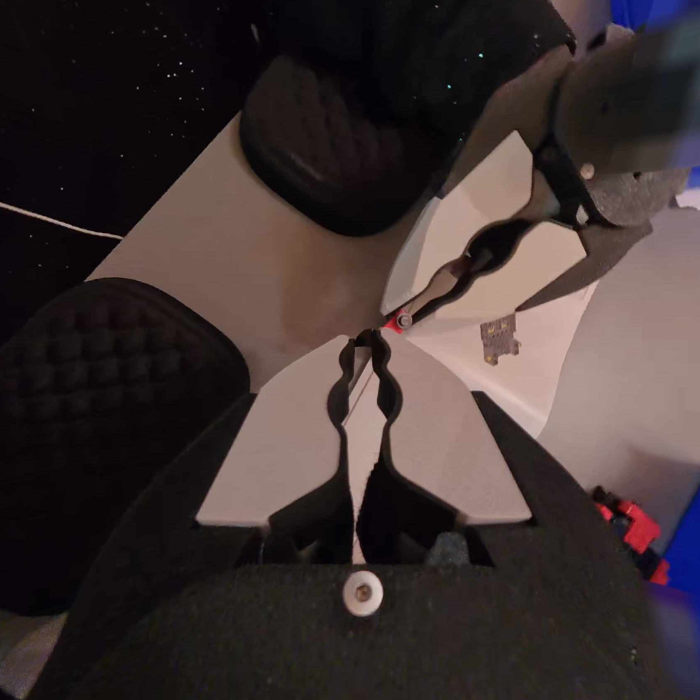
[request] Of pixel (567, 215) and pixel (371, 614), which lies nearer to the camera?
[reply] Pixel (371, 614).
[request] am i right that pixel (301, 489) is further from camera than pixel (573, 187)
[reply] No.
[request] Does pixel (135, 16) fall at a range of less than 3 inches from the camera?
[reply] No.
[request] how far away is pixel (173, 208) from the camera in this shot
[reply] Approx. 8.9 inches.
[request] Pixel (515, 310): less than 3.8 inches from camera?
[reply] No.
